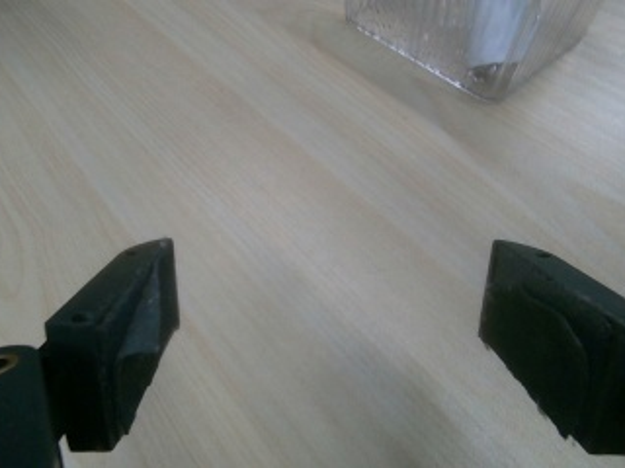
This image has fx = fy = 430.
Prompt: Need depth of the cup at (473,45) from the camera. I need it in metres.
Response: I'd say 0.181 m.

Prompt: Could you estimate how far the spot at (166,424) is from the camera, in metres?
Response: Depth: 0.132 m.

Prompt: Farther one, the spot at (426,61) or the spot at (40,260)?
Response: That's the spot at (426,61).

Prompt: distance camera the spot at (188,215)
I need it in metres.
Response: Somewhere near 0.172 m.

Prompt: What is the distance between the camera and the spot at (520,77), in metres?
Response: I'd say 0.190 m.

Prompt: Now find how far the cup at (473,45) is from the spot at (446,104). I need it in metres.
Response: That's roughly 0.026 m.

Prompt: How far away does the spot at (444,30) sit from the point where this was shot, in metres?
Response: The camera is 0.187 m from the spot at (444,30).

